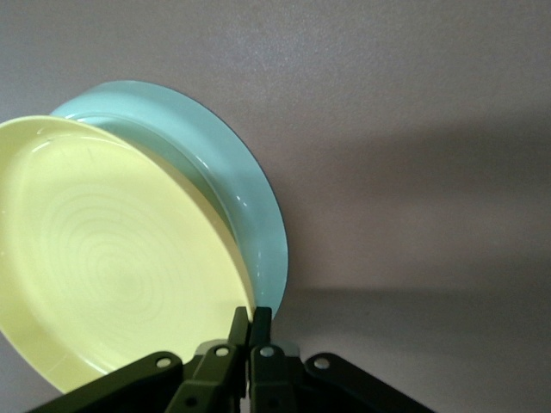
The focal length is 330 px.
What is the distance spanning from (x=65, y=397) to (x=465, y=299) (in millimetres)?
158

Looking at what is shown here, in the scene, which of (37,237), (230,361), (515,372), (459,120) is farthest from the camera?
(37,237)

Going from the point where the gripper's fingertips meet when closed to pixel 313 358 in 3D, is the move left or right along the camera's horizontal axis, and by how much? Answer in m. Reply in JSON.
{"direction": "right", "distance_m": 0.023}

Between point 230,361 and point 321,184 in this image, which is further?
point 321,184

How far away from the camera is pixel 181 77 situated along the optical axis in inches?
6.57

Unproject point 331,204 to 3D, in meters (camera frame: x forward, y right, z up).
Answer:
(0.160, 0.026, 0.002)

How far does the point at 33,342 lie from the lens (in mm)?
208

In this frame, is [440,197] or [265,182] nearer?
[440,197]

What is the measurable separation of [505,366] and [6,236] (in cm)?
28.0

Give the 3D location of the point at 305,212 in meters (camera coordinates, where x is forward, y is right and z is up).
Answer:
(0.166, 0.014, -0.003)

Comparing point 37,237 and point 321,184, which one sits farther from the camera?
point 37,237

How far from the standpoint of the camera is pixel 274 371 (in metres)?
0.106

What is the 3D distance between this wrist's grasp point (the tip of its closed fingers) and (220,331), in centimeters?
2.4

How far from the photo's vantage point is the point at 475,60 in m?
0.125

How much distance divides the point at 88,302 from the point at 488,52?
0.244 meters

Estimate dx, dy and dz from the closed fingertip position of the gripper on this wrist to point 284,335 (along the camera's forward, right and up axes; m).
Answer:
(0.028, 0.015, -0.014)

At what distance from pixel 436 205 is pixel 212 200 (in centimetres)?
10.3

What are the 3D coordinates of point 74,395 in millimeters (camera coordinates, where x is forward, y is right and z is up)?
(96, -59, -55)

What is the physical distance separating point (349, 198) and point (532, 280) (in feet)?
0.275

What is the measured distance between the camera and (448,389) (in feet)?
0.549

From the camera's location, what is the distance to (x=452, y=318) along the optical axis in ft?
0.513

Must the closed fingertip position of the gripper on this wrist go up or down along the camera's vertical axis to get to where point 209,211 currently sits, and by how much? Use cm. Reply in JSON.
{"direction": "up", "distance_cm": 5.8}

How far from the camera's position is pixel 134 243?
0.179 m

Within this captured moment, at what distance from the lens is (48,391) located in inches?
11.90

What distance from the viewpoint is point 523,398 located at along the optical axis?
0.156 metres

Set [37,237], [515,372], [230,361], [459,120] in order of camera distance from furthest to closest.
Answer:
[37,237] > [515,372] > [459,120] > [230,361]

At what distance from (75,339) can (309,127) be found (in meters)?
0.202
